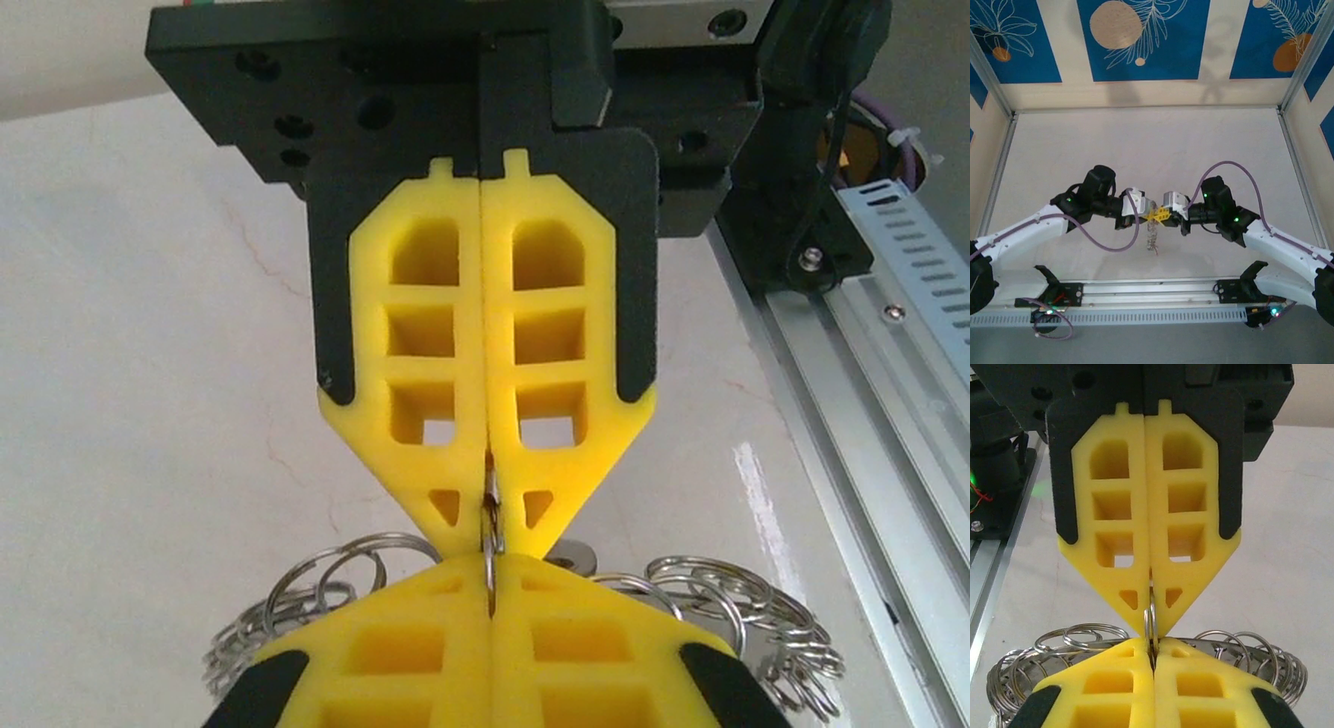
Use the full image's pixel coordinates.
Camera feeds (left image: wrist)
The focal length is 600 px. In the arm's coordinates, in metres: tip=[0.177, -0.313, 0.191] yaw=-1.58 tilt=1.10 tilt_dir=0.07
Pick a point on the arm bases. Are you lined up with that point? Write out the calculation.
Arm bases: pixel (894, 410)
Going straight down, the gripper lands at: (565, 716)
Error right in the image ≈ 0.167 m
Error up in the image ≈ 0.123 m
Image right, in the arm's axes = (cos(yaw), sin(yaw)) = (cos(-1.58), sin(-1.58)) = (-0.009, -1.000)
Image up, in the arm's axes = (-sin(yaw), cos(yaw)) = (1.000, -0.009)
Move = error right × image right + error up × image up = 0.167 × (-0.009, -1.000) + 0.123 × (1.000, -0.009) = (0.121, -0.168) m
Goal = tip + move = (0.177, -0.313) + (0.121, -0.168) = (0.298, -0.481) m
Distance to move = √(0.121² + (-0.168)²) = 0.207 m
Lined up (within 0.02 m)? 0.207 ≥ 0.02, so no
